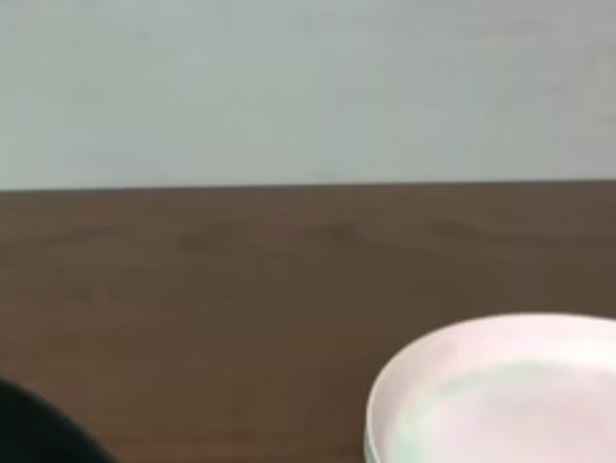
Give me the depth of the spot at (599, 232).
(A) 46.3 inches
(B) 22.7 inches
B
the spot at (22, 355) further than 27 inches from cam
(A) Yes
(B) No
B
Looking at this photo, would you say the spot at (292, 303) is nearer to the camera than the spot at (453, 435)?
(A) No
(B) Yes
A
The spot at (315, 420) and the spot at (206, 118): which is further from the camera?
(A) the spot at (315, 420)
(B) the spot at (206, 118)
B
